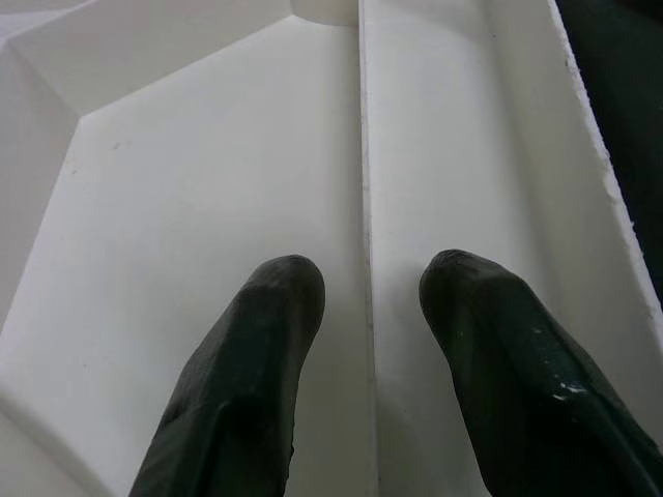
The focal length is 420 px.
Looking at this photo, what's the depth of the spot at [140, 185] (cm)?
About 17.9 centimeters
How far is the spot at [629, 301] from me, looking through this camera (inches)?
About 3.1 inches
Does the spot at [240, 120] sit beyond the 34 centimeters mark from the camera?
Nope
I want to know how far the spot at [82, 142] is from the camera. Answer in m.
About 0.201 meters
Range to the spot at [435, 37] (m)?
About 0.173 meters
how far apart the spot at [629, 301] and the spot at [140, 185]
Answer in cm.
About 17.4 centimeters
